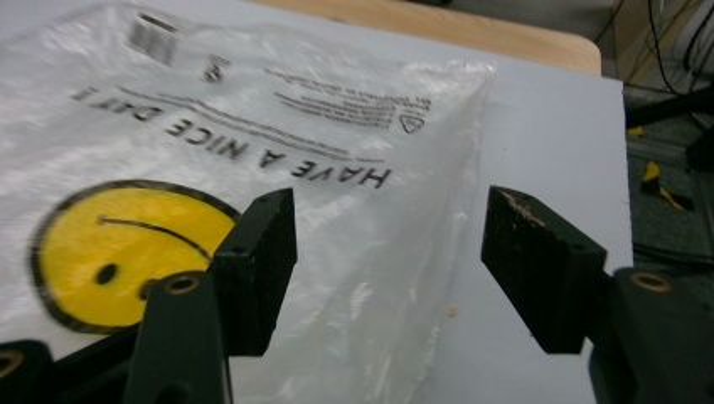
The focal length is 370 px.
Let me know the depth of the bag at (x=255, y=152). [centimeters] Reply in plain English. The bag at (x=255, y=152) lies at roughly 21.5 cm from the camera.
Estimate the extra distance from the camera to the table at (x=546, y=127) compared with the surface at (x=137, y=313). [centimeters] Reply in plain English. Relative to the surface at (x=137, y=313), the table at (x=546, y=127) is further back by 7.8 cm.
Of the surface at (x=625, y=219) and the surface at (x=125, y=19), which lies nearer to the camera? Reply in plain English. Between the surface at (x=125, y=19) and the surface at (x=625, y=219), the nearer to the camera turns out to be the surface at (x=625, y=219).
Roughly how far is the table at (x=546, y=127) from the bag at (x=255, y=152) in the actual scene? [centimeters] Reply in plain English. The real-world distance between the table at (x=546, y=127) and the bag at (x=255, y=152) is approximately 18.6 cm.
how far is the surface at (x=625, y=219) from the surface at (x=137, y=313) in real life
[centimeters] Reply in plain English. In the real scene, the surface at (x=137, y=313) and the surface at (x=625, y=219) are separated by 25.2 cm, point to point.
Distance of the surface at (x=130, y=127) from the lens? [centimeters] Reply in plain English. The image puts the surface at (x=130, y=127) at a depth of 22.9 cm.
